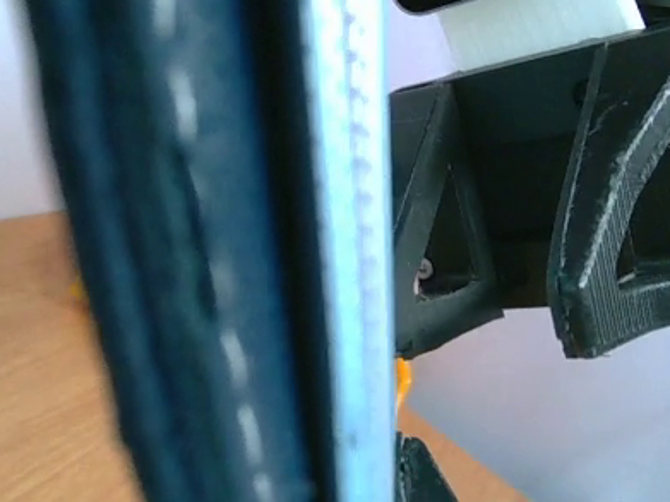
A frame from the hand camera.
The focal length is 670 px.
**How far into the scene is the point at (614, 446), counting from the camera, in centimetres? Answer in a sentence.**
The distance between the lens and the point at (614, 446) is 79.1 cm.

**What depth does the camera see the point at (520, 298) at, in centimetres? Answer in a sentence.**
The camera is separated from the point at (520, 298) by 18.8 cm.

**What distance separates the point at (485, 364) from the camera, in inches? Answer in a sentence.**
Looking through the camera, the point at (485, 364) is about 32.8 in away.

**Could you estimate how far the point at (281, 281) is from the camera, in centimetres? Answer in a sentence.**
From the lens, the point at (281, 281) is about 5.0 cm away.

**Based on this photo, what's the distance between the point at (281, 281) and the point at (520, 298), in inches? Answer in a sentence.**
Measured in 3D, the distance from the point at (281, 281) to the point at (520, 298) is 5.9 in.

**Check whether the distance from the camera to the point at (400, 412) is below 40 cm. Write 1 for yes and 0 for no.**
0

